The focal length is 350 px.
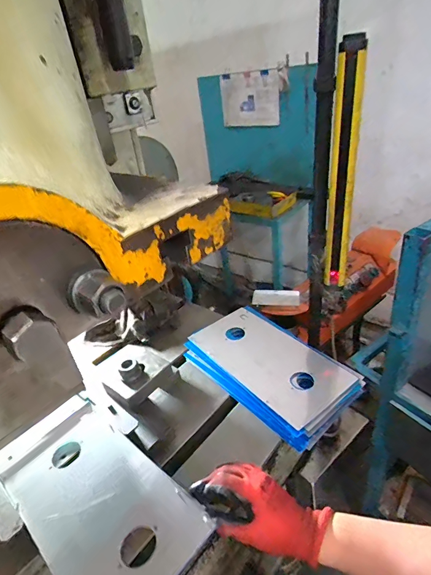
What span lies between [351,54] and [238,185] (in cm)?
129.4

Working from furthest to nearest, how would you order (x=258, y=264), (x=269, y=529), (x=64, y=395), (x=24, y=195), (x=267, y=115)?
(x=258, y=264) > (x=267, y=115) > (x=64, y=395) > (x=269, y=529) > (x=24, y=195)

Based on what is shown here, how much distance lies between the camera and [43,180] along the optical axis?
269mm

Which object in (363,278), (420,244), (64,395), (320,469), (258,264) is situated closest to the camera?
(64,395)

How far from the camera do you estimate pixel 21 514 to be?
42.2 centimetres

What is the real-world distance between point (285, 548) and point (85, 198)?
432 millimetres

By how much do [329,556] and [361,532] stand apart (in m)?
0.046

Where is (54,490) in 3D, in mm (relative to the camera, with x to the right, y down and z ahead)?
(-205, 259, 446)

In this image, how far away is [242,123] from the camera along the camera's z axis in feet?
5.279

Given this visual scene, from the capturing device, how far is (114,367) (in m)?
0.660

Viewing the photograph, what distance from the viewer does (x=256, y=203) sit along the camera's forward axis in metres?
1.469

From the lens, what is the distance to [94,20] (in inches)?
17.39

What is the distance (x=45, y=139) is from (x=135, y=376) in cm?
42.9

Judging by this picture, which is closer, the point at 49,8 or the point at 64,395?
the point at 49,8

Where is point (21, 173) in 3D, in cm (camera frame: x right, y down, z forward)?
(-14.1, -8.3, 25.4)

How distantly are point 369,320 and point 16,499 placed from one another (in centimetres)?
190.0

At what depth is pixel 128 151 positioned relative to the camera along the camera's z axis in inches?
39.51

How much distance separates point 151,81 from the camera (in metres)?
0.539

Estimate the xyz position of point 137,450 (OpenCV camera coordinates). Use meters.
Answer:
(-0.107, 0.223, 0.477)

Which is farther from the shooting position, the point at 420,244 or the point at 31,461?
the point at 420,244

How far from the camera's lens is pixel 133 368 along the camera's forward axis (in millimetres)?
608

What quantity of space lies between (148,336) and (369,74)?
1675 millimetres

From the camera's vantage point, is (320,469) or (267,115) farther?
(267,115)
